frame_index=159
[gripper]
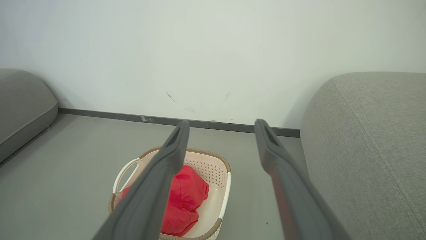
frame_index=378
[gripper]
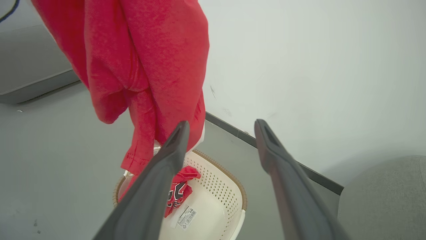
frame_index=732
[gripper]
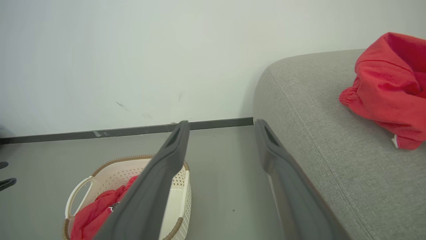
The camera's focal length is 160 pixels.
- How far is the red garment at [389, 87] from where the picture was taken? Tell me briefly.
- Roughly 18.7 centimetres from the viewpoint.
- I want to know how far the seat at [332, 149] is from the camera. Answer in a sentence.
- The depth is 22.7 centimetres.
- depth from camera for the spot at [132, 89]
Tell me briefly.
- Somewhere near 63.4 centimetres.
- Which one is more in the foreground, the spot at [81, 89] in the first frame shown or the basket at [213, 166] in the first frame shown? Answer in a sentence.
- Pretty sure it's the basket at [213, 166] in the first frame shown.
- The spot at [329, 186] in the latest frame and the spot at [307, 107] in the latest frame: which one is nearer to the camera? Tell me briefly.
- the spot at [329, 186] in the latest frame
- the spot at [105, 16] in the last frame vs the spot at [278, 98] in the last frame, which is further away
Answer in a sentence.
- It's the spot at [105, 16] in the last frame.
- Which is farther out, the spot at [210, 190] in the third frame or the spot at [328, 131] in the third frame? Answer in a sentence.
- The spot at [210, 190] in the third frame sits farther back.
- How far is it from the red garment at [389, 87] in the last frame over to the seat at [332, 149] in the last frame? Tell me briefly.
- Looks like 10.2 centimetres.
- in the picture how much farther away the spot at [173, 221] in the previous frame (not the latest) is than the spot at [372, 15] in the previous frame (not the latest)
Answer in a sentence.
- My estimate is 16.5 centimetres.
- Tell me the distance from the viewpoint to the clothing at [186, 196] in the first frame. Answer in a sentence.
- The clothing at [186, 196] in the first frame sits about 45.9 centimetres away.
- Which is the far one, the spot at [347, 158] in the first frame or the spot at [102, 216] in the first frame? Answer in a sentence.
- The spot at [102, 216] in the first frame is further away.
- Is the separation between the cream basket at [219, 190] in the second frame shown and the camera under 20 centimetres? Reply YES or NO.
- NO
